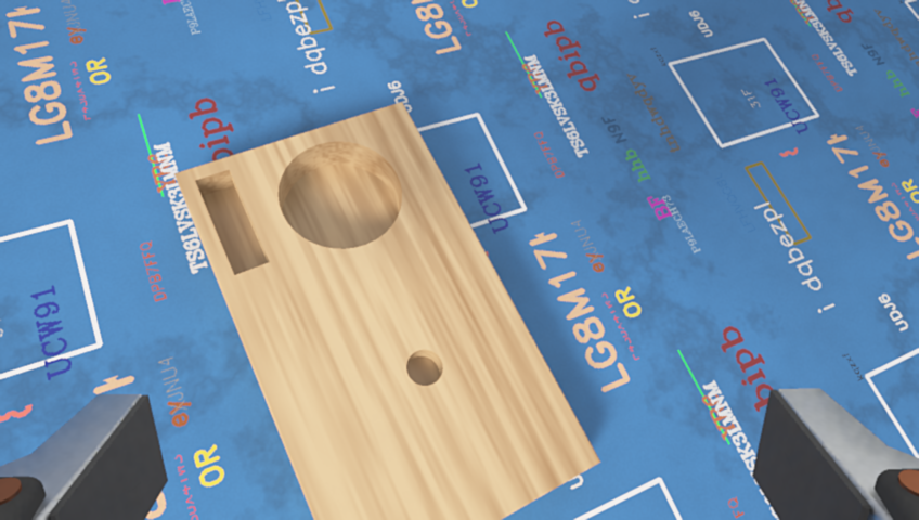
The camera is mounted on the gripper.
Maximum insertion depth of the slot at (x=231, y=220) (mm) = 11
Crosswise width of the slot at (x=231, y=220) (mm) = 11
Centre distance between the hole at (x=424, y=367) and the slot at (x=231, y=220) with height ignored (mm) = 77
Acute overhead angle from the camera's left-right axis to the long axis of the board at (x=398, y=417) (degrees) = 63
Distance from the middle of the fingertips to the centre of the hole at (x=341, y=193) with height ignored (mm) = 94
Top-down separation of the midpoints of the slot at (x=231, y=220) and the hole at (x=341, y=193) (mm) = 36
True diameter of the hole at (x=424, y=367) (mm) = 11
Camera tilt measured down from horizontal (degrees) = 65
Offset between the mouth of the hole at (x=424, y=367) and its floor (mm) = 8
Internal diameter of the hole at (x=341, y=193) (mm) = 41
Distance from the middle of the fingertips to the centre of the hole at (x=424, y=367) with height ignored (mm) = 33
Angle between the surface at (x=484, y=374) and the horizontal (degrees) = 0
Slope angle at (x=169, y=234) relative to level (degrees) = 0
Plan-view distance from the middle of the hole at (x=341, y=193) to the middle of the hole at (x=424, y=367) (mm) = 65
